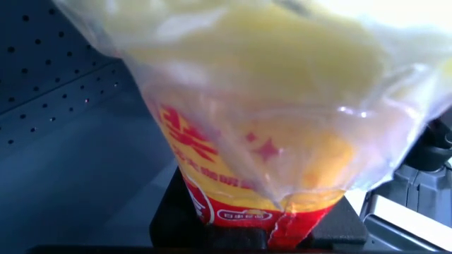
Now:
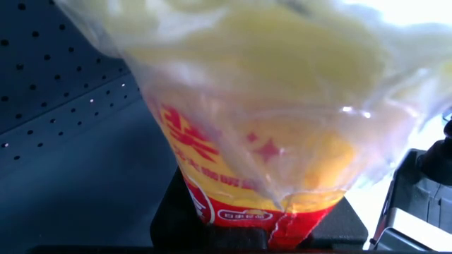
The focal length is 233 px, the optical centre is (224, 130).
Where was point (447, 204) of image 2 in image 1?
[425, 189]
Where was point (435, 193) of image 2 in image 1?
[414, 179]
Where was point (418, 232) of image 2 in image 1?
[398, 217]
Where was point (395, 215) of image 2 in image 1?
[377, 202]
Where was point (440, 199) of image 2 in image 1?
[418, 185]
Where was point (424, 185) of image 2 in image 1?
[402, 172]
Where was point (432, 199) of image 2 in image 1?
[411, 185]
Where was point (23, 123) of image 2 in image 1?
out of view
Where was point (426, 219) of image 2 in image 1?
[406, 204]
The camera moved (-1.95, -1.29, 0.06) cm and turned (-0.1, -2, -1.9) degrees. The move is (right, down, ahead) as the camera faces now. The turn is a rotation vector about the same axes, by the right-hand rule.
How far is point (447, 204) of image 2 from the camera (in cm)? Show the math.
Same point in image 1: (425, 189)
Lens distortion: small
With the camera's turn undone = (425, 189) rotated by (0.1, 2, 1.9) degrees = (437, 197)
Disparity in x = 437 - 447 = -10 px
Pixels from centre = 437 - 224 = 213 px
Depth = (focal length * move right - pixels from centre * move ahead) / disparity = (233 * (-1.95) - 213 * 0.06) / (-10) = (-454.35 - 12.78) / (-10) = -467.13 / (-10) = 46.7 cm
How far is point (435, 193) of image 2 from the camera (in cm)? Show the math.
Same point in image 1: (414, 179)
Lens distortion: small
With the camera's turn undone = (414, 179) rotated by (0.1, 2, 1.9) degrees = (426, 187)
Disparity in x = 426 - 435 = -9 px, too small to triangulate
Depth: about 48.9 cm
